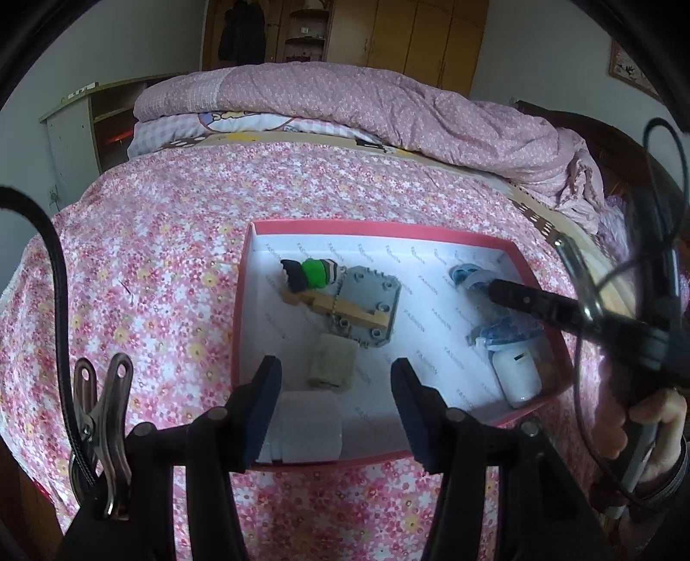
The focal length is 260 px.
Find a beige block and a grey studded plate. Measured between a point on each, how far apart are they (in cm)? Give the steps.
Beige block: at (332, 363), depth ≈ 14.8 cm
Grey studded plate: at (371, 302), depth ≈ 19.9 cm
Difference in the image plane ≈ 4.4 cm
Depth difference = 19.9 - 14.8 = 5.1 cm
Straight-line distance = √(difference in the image plane² + depth difference²) = √(4.4² + 5.1²) = 6.7 cm
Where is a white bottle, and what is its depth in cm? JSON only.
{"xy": [518, 371], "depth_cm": 16.9}
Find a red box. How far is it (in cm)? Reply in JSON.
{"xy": [242, 302], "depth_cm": 16.6}
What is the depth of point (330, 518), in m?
0.115
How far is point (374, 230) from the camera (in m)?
0.225
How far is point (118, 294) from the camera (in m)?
0.160
